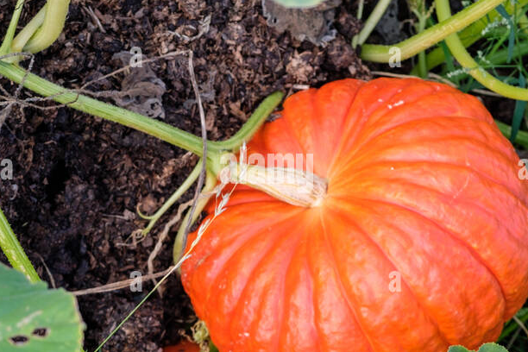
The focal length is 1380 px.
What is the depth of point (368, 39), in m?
1.16
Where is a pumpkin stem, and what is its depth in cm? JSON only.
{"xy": [273, 179], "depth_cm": 100.9}
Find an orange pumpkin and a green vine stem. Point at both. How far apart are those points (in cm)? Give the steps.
Orange pumpkin: pixel (367, 234), depth ≈ 98.2 cm
Green vine stem: pixel (71, 95), depth ≈ 100.8 cm
Gap in the image plane ≈ 23.7 cm
Depth gap = 100.8 - 98.2 = 2.6 cm
Total distance = √(gap in the image plane² + depth gap²) = √(23.7² + 2.6²) = 23.8 cm
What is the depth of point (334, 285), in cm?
98.1
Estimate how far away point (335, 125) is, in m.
1.04
